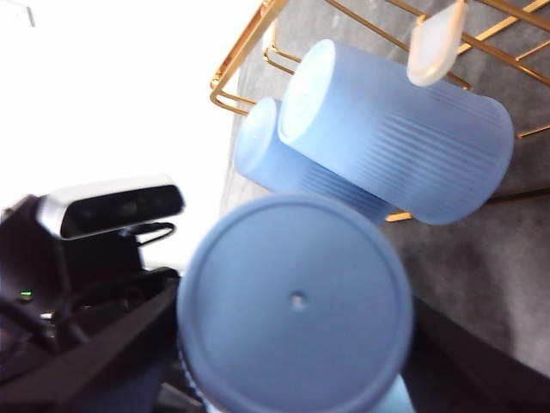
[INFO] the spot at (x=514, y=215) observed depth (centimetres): 23.3
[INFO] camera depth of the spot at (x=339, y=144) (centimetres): 19.0
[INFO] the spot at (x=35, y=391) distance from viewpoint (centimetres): 7.0
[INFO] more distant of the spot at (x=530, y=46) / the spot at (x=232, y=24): spot at (x=232, y=24)
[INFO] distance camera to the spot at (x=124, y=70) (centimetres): 81.3
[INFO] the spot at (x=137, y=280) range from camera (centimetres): 23.7
